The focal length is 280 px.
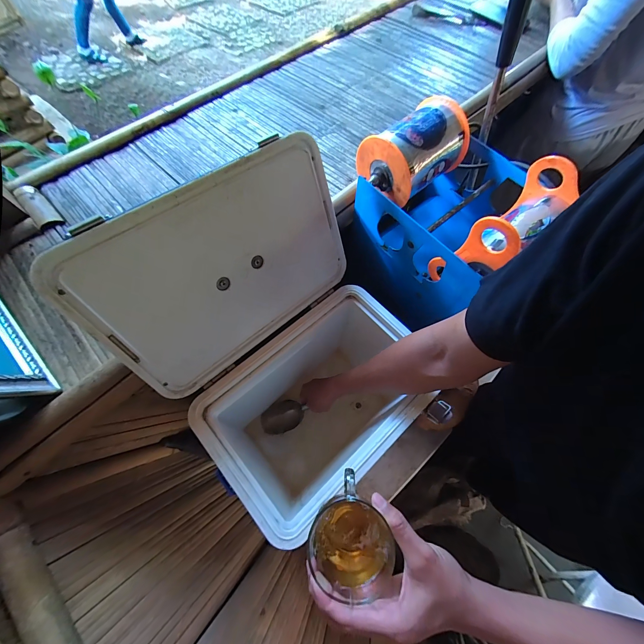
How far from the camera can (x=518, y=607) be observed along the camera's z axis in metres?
0.258

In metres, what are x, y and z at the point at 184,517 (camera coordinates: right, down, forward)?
(-0.265, 0.377, 0.541)

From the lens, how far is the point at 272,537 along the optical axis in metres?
0.363

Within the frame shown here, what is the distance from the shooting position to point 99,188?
55.2cm

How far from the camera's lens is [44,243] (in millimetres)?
501

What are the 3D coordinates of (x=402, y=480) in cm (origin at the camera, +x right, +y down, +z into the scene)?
(19.4, 38.2, 67.8)

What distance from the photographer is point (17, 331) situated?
0.402m

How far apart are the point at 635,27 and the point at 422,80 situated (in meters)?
0.444

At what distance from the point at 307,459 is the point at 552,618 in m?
0.451

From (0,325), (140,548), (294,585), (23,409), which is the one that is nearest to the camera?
(23,409)

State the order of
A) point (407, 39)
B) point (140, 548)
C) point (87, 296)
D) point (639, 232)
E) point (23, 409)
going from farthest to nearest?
1. point (407, 39)
2. point (140, 548)
3. point (23, 409)
4. point (87, 296)
5. point (639, 232)

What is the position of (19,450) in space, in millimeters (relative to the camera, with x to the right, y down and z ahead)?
(-380, 161, 352)

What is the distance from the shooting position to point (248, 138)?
0.613m

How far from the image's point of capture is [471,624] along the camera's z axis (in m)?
0.247

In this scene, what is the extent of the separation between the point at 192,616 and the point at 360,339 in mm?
552

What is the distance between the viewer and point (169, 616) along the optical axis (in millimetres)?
405

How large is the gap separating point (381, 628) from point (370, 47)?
1140 mm

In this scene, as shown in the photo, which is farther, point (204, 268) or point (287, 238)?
point (287, 238)

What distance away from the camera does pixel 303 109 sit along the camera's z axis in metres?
0.645

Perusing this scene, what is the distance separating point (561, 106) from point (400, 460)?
1.066 m

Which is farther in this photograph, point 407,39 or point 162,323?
point 407,39

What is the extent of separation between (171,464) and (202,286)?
0.462 m
